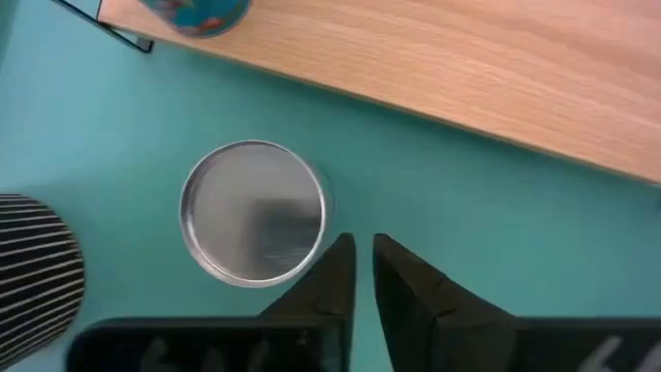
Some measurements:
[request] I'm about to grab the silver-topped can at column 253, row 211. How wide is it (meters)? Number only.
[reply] 0.066
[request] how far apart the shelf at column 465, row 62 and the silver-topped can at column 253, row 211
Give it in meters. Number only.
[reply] 0.147
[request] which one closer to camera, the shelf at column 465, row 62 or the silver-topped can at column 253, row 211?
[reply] silver-topped can
